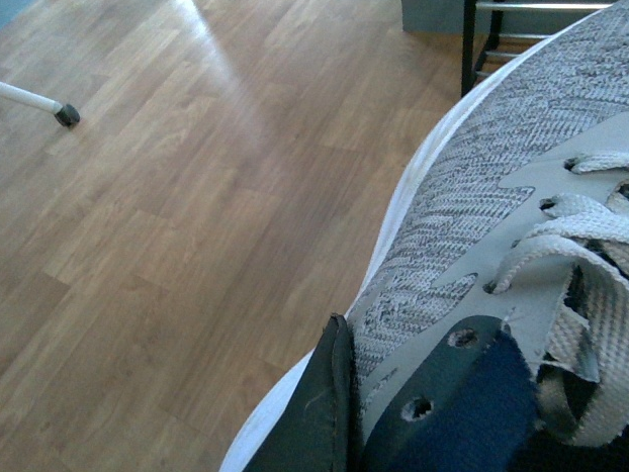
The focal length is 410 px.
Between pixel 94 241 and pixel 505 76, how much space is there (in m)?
0.88

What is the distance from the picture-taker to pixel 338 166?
0.77 m

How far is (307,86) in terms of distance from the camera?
3.092ft

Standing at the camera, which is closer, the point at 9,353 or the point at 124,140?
the point at 9,353

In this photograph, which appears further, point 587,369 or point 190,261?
point 190,261

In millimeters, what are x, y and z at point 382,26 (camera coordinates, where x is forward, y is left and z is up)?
(1001, -169, 518)

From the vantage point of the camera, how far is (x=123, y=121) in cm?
108.0

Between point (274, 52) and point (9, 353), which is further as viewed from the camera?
point (274, 52)

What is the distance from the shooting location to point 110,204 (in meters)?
0.90

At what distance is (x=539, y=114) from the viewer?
4.54 inches

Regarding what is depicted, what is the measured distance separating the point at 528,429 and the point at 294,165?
0.77 m

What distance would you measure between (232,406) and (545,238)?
579mm

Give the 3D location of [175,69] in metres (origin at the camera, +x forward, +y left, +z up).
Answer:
(1.165, 0.402, 0.482)

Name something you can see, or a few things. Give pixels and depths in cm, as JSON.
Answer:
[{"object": "grey herringbone-knit sneaker", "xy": [464, 247], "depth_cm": 9.3}]

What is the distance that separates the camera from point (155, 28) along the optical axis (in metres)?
1.36

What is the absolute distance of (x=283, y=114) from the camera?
2.974ft

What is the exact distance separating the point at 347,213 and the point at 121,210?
19.95 inches

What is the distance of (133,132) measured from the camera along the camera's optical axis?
103.5 cm
